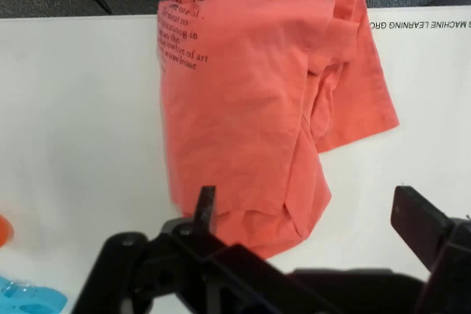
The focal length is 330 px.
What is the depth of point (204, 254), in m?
0.098
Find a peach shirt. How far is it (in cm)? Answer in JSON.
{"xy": [238, 109], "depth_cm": 34.8}
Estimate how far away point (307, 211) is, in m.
0.404
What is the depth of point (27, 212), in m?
0.410
